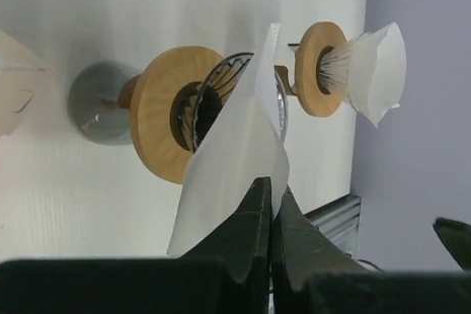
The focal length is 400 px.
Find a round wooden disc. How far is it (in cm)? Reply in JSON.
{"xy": [182, 66], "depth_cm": 32.1}
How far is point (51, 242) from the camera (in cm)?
39.8
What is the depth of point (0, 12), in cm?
33.4
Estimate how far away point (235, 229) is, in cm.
9.6
